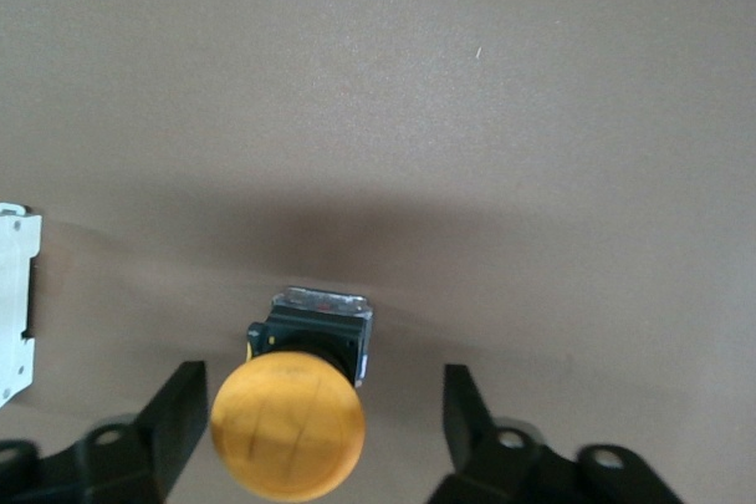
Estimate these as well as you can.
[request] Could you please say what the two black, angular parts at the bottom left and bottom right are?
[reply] The gripper's fingers
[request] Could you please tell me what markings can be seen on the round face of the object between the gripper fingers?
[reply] Faint dark streaks or smudges
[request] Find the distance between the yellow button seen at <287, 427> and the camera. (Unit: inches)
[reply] approx. 4.7 inches
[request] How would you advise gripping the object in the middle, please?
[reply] Gently, from both sides, without pressing its round top
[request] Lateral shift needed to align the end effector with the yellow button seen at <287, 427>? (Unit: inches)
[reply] 0.3 inches left
